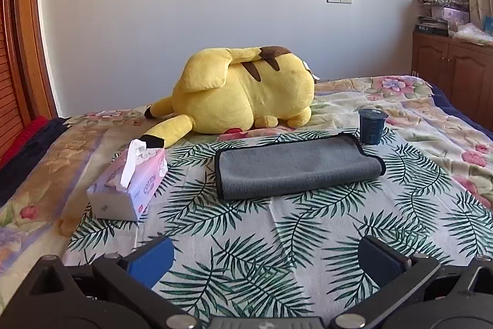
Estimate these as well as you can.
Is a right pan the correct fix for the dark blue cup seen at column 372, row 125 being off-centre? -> Yes.
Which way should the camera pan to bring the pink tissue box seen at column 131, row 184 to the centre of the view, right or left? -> Left.
